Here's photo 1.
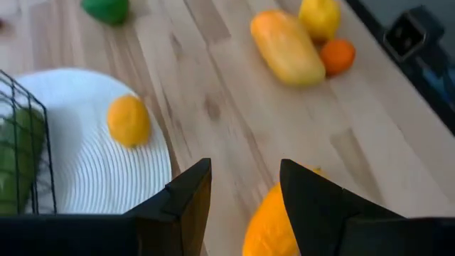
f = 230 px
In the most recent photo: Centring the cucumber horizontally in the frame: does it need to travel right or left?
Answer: right
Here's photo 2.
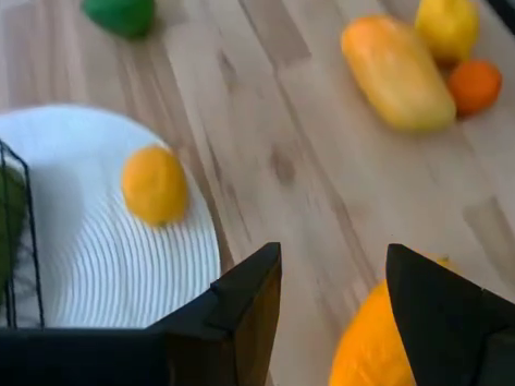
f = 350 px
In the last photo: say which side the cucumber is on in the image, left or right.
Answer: left
